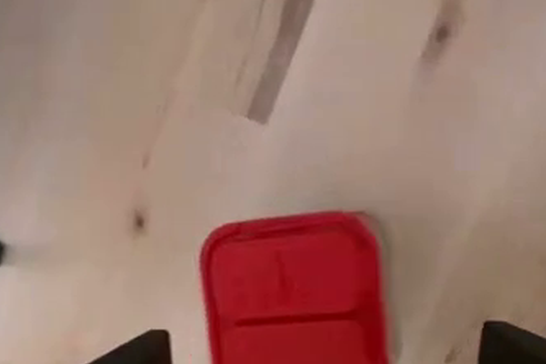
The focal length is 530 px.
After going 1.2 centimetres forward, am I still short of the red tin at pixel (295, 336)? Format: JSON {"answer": true}
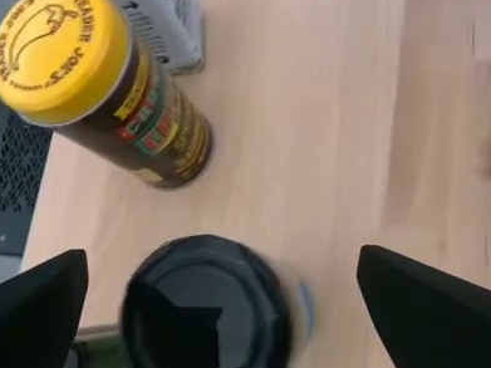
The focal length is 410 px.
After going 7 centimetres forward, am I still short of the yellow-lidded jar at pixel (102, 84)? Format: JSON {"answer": false}
